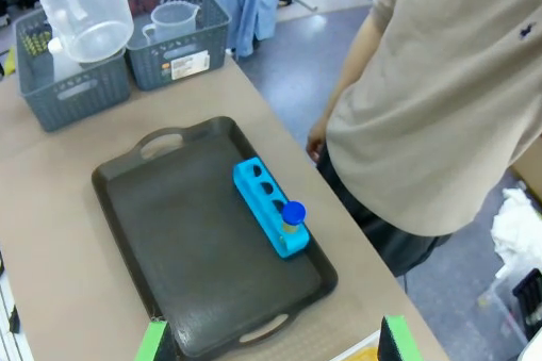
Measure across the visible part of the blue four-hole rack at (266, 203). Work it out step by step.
True span ≈ 17.5 cm
Edges: (247, 160), (302, 249)
Apparent span = √((302 − 247)² + (249 − 160)²) = 105 px
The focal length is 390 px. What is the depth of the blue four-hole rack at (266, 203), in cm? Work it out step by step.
Depth = focal length × true span ÷ apparent span = 390 × 17.5 ÷ 105 = 65.0 cm
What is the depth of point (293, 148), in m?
0.73
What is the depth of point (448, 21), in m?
0.42
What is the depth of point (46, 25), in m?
0.74
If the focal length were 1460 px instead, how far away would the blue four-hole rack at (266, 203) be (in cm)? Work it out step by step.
Depth = focal length × true span ÷ apparent span = 1460 × 17.5 ÷ 105 = 243.3 cm
